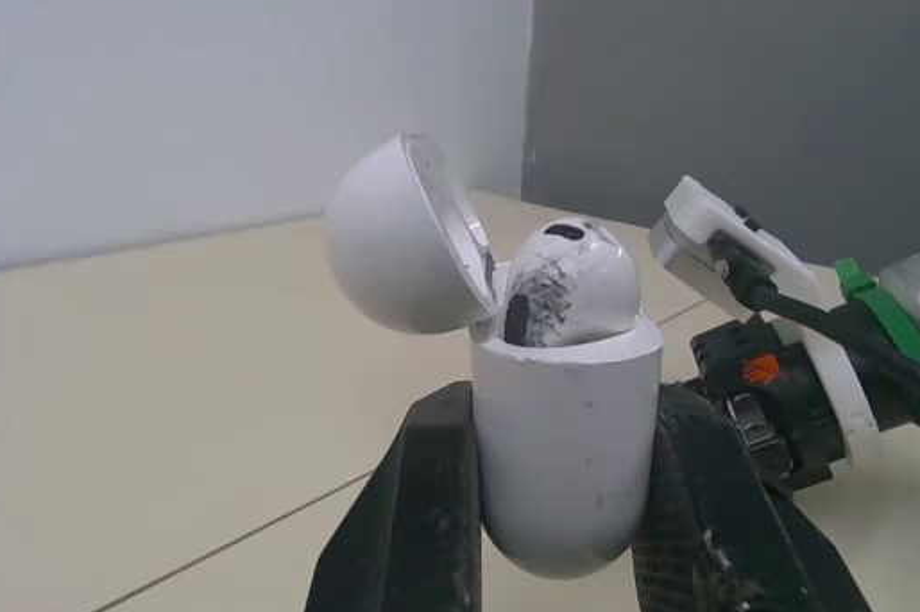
**How far from the camera would you say the open-lidded white plastic earbud case at (x=566, y=414) is? No need to be exact. Tell me briefly.**
3 inches from the camera.

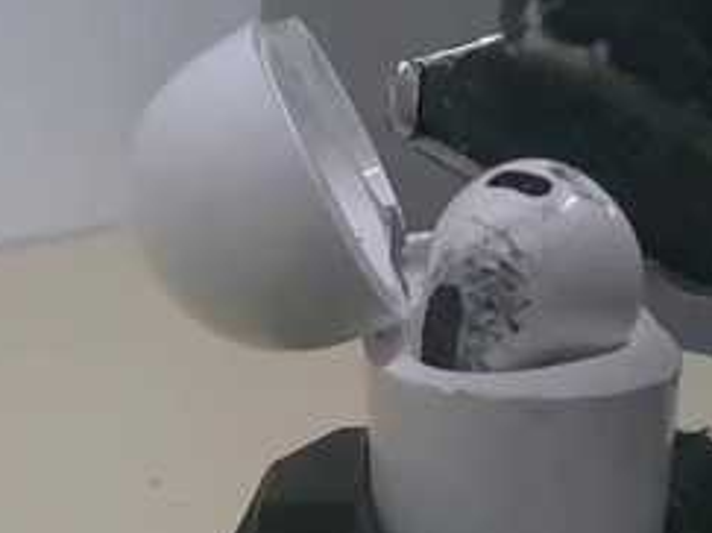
**How far from the camera would you say the open-lidded white plastic earbud case at (x=514, y=475) is? No need to be exact. Tell me briefly.**
3 inches from the camera.

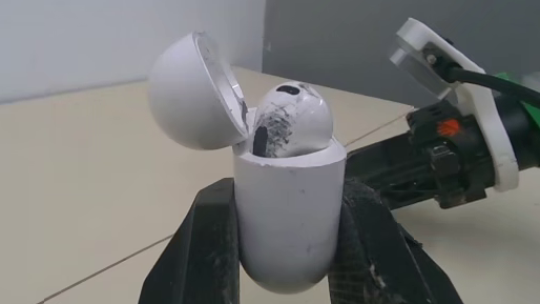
**How far from the camera would you say the open-lidded white plastic earbud case at (x=289, y=197) is? No need to be exact. Tell me briefly.**
3 inches from the camera.

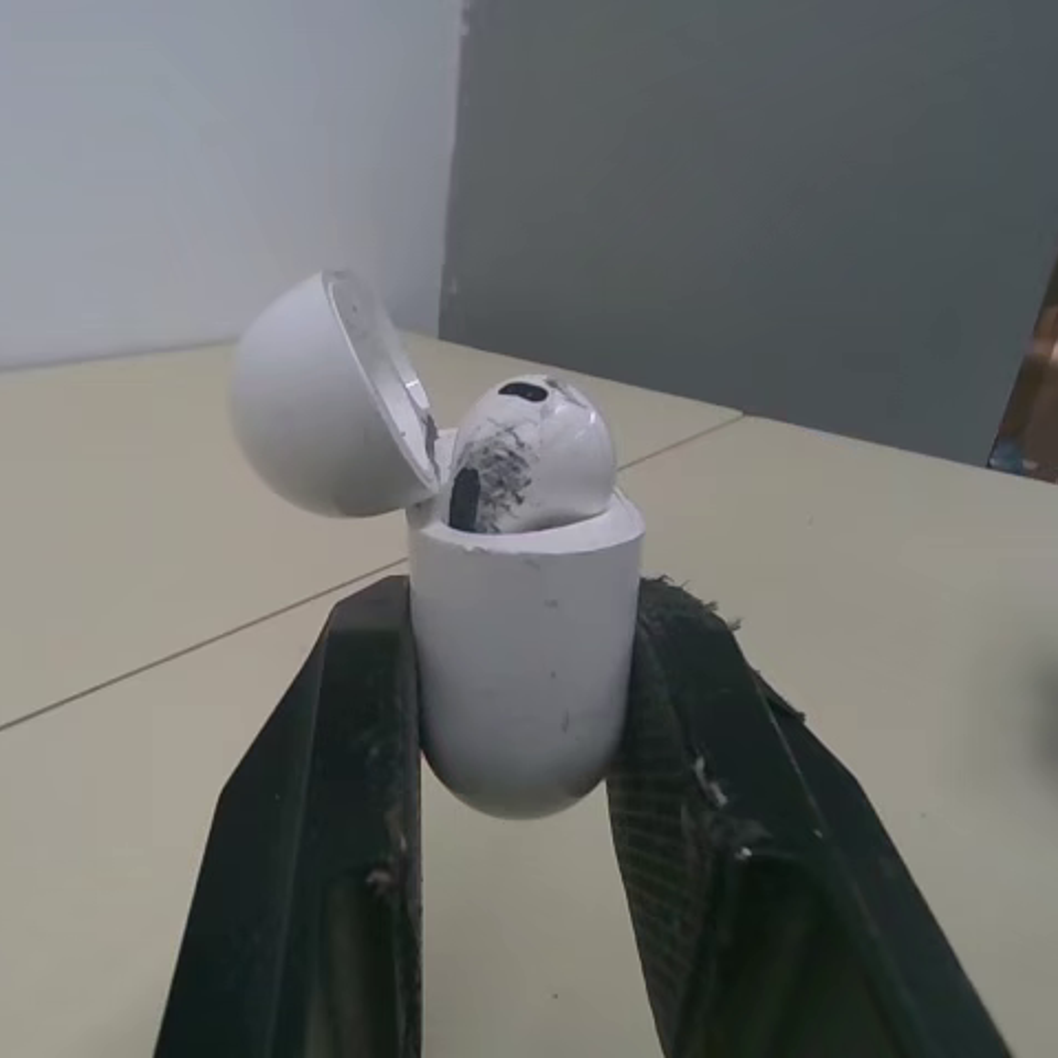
**How far from the camera would you say the lid at (x=329, y=406) is? No need to be exact. Tell me briefly.**
3 inches from the camera.

